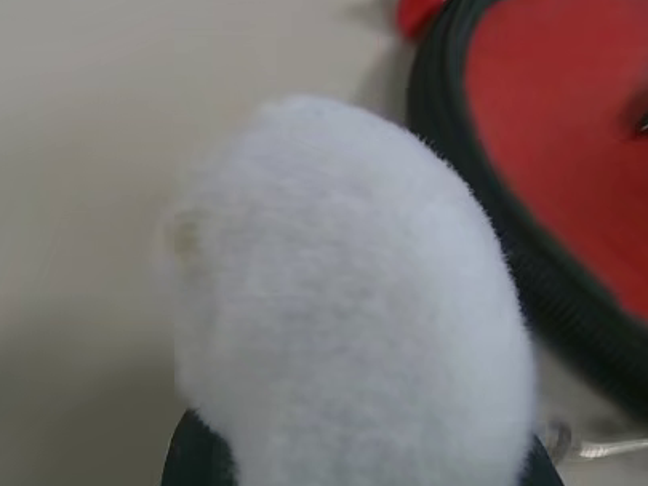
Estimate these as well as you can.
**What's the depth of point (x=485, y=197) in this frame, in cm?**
about 14.8 centimetres

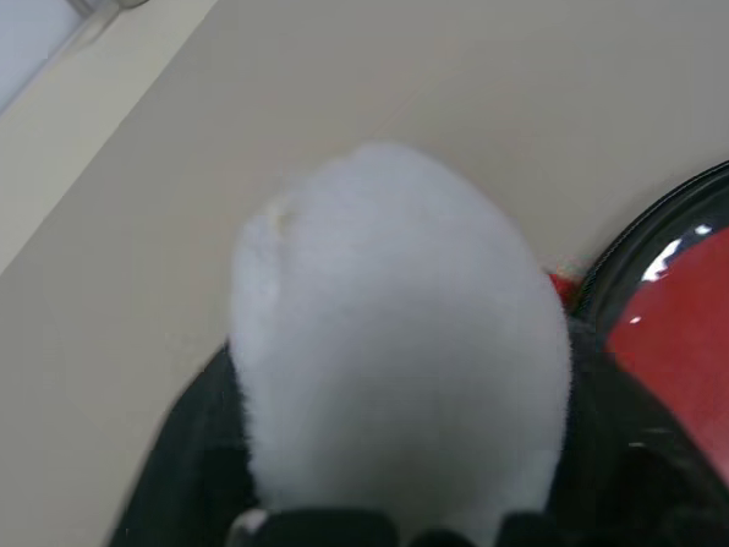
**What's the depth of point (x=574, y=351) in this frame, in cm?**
about 7.1 centimetres

